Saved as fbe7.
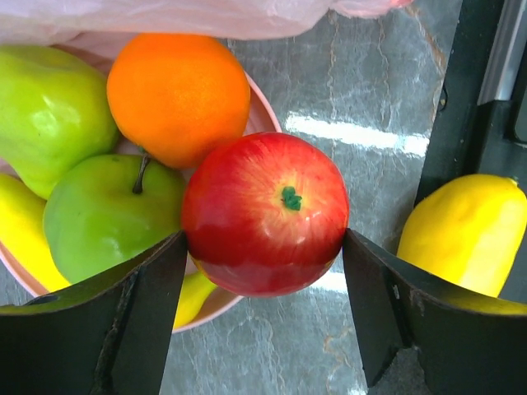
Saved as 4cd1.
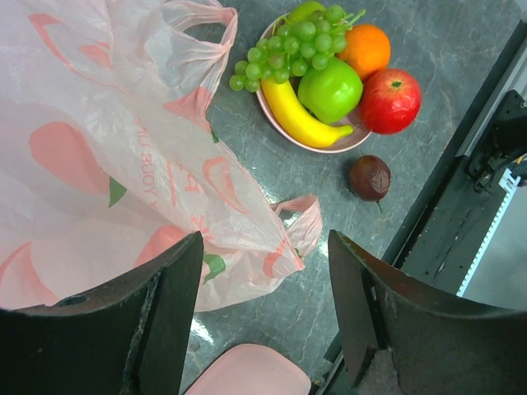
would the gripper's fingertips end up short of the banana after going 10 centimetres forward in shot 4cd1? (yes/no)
yes
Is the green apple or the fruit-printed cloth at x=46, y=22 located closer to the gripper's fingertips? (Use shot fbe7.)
the green apple
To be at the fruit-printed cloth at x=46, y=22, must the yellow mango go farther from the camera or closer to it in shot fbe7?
closer
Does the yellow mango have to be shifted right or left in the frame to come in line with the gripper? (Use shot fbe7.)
left
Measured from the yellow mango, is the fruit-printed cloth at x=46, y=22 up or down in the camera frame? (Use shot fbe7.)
up
